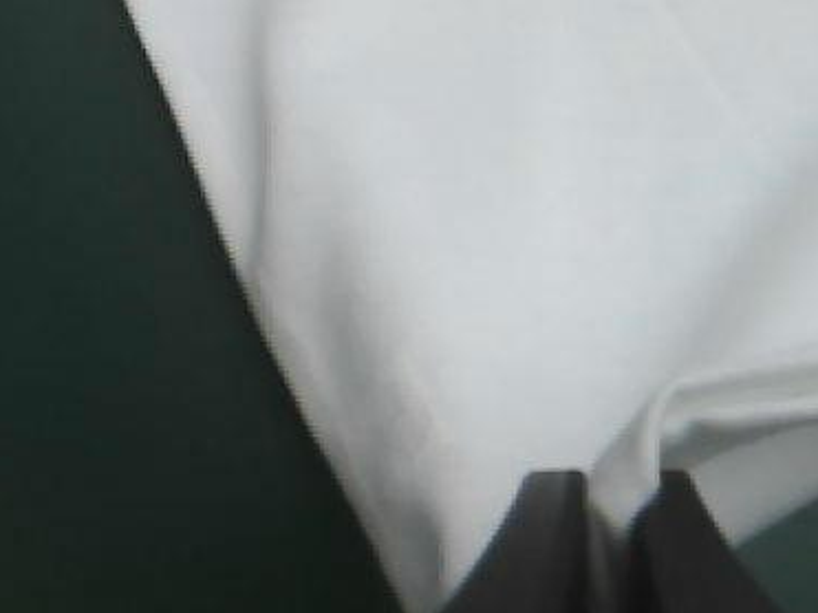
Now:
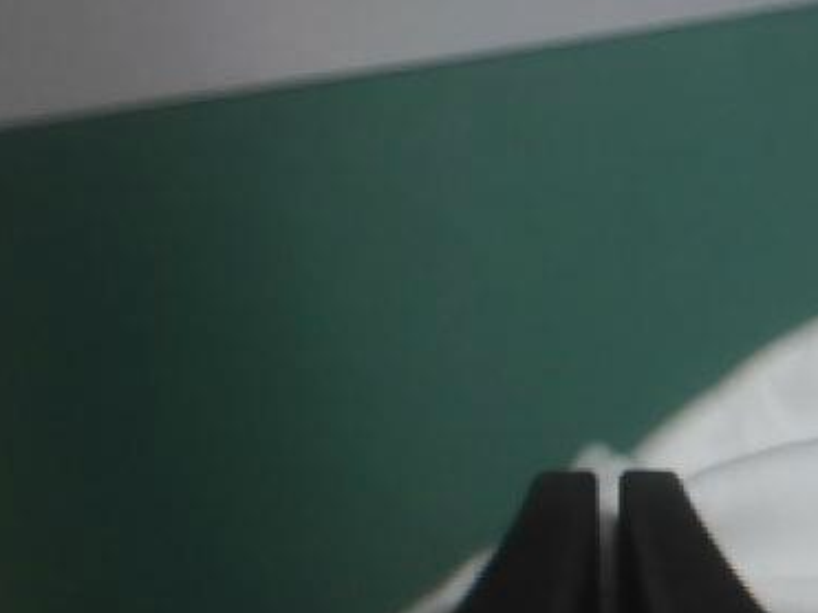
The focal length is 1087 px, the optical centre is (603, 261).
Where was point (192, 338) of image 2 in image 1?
out of view
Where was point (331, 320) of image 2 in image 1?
out of view
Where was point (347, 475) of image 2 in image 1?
out of view
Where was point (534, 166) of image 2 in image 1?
out of view
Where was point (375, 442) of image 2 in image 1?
out of view
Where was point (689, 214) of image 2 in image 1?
out of view
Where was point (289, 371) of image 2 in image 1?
out of view
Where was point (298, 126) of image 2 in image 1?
out of view
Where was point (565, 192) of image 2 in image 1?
out of view
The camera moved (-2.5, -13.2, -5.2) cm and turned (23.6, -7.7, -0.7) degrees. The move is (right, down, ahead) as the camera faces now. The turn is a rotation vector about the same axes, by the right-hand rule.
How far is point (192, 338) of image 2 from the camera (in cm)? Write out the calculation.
Same point in image 1: out of view, so can't triangulate
Estimated depth ~ 41.9 cm
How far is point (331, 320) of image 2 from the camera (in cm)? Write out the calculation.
Same point in image 1: out of view, so can't triangulate
Estimated depth ~ 43.0 cm
